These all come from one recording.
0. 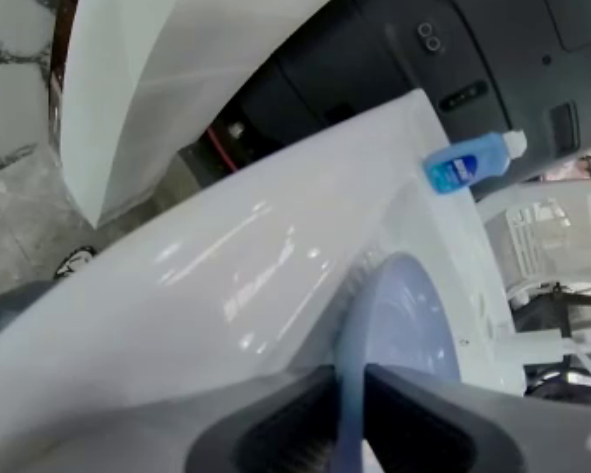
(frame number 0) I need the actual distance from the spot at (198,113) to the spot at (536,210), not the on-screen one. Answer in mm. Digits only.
862
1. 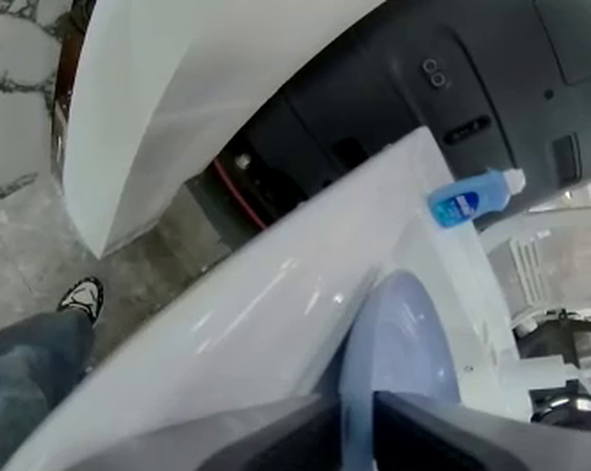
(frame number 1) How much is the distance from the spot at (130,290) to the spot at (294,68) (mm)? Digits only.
730
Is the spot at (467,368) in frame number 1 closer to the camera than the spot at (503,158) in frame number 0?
no
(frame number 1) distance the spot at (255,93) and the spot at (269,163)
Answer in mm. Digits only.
185
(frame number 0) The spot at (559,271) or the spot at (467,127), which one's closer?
spot at (467,127)
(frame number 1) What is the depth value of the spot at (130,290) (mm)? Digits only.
753
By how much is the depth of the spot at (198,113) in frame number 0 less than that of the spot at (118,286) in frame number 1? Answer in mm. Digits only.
274
